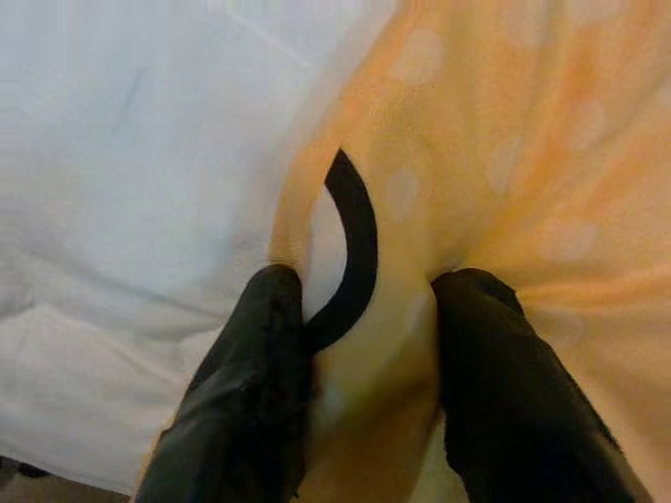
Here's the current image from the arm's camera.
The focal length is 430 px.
more distant of pixel (x=123, y=296) / pixel (x=314, y=303) - Pixel (x=123, y=296)
distance from camera to pixel (x=201, y=51) - 8.7 centimeters
camera-to-pixel (x=578, y=29) distance - 7.9 centimeters
pixel (x=201, y=51) ↔ pixel (x=123, y=296) distance - 6.1 centimeters
pixel (x=582, y=345) distance to camera - 9.7 centimeters
pixel (x=440, y=41) depth value - 7.6 centimeters
distance from camera to pixel (x=351, y=58) - 8.3 centimeters
